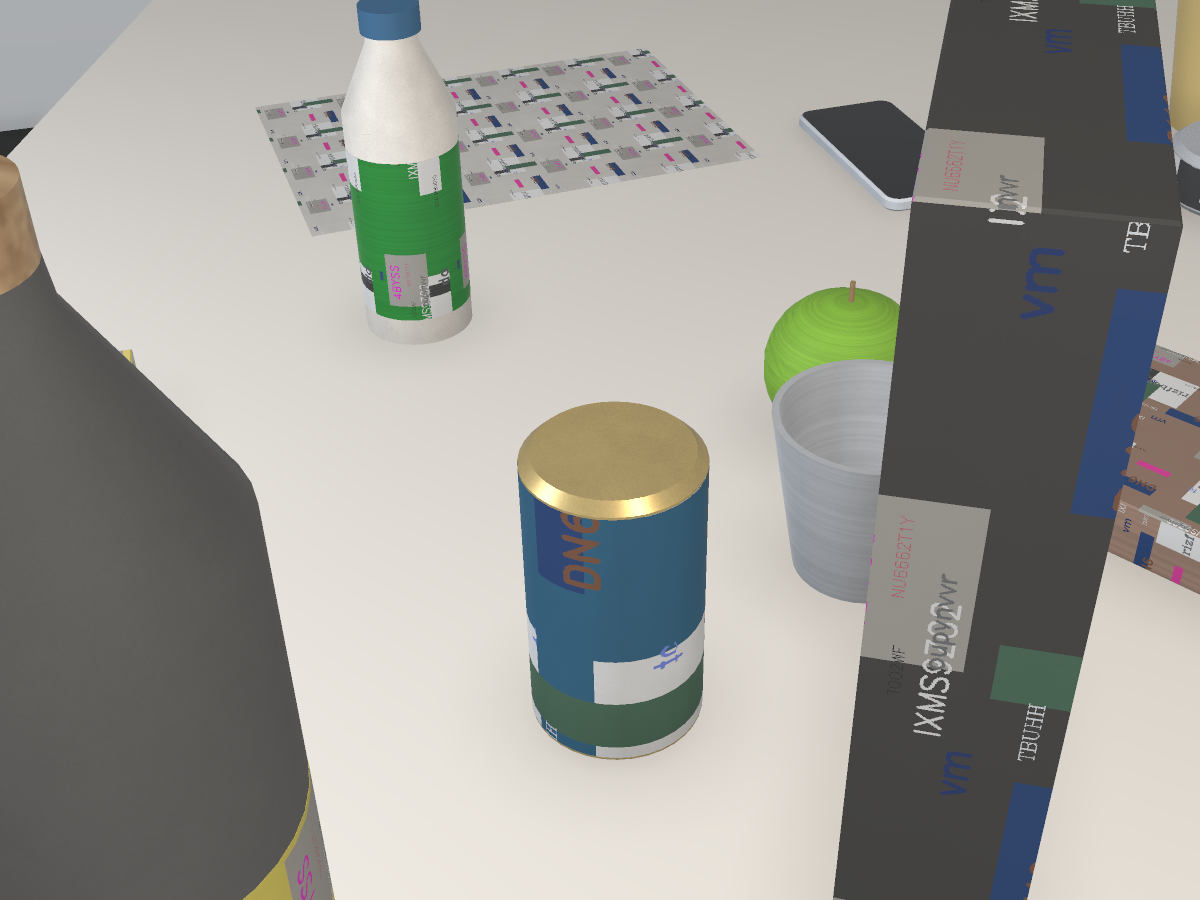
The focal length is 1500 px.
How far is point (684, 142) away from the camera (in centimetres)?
100.5

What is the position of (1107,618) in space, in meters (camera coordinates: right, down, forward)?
(0.209, 0.069, 0.619)

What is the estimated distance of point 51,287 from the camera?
271mm

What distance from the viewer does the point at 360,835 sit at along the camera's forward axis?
0.534 metres

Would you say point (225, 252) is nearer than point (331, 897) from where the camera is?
No

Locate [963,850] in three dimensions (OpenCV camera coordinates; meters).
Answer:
(0.095, 0.105, 0.394)

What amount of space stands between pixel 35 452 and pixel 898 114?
0.841 meters

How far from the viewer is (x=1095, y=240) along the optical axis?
0.945 feet

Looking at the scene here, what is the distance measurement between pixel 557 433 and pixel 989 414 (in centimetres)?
22.7

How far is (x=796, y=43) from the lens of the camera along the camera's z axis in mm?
1148

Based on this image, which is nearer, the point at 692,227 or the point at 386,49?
the point at 386,49

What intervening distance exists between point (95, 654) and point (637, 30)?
984 millimetres

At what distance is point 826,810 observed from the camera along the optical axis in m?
0.540

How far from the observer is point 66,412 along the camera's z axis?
10.54 inches

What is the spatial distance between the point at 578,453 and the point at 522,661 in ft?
0.419

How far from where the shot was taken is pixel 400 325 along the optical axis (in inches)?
31.37

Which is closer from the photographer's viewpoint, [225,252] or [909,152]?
[225,252]
